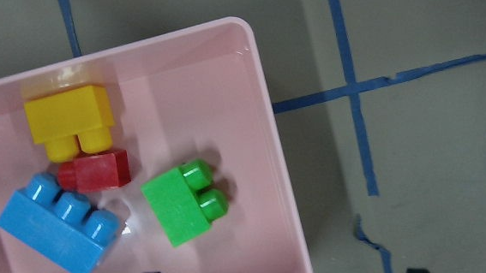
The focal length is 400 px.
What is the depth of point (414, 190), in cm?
38.0
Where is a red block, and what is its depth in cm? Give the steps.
Location: (105, 170)
Edge pixels: (58, 180), (127, 166)
Span in the image = sqrt((127 - 58)**2 + (180 - 166)**2) = 70 px
Physical span ~ 6.2 cm
Distance from the camera = focal length * physical span / span in the image = 400 * 6.2 / 70 = 35.4 cm
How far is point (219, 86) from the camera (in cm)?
37.3
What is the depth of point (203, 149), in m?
0.38
